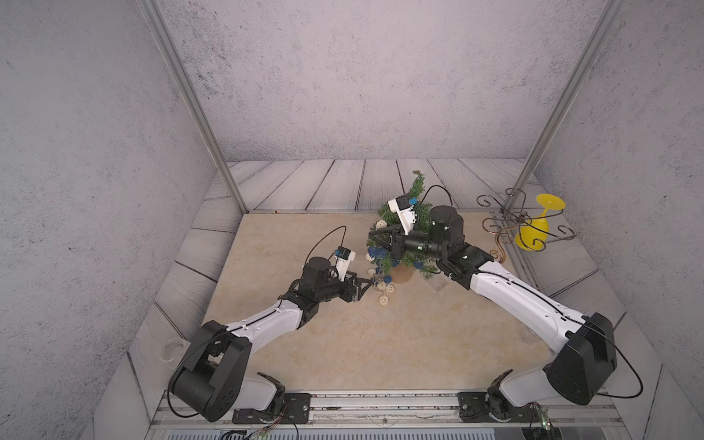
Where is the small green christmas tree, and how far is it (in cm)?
(402, 270), 97.4 cm
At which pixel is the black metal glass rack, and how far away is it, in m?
(511, 210), 1.242 m
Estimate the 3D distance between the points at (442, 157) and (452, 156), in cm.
3.8
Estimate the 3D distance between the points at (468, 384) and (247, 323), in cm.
64.4
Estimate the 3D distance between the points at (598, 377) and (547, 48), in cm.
85.9
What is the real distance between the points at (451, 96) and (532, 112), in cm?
29.1
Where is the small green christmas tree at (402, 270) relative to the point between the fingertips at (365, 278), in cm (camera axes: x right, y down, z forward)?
13.4, -0.6, 12.2
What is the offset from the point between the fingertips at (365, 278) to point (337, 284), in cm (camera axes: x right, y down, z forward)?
-7.6, 0.0, -9.3
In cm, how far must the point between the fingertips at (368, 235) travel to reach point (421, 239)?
14.1
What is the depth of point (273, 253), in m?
1.10
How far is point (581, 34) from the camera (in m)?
0.77
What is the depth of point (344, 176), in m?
1.14
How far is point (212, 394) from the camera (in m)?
0.42
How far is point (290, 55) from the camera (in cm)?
81.3
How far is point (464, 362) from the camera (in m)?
0.83
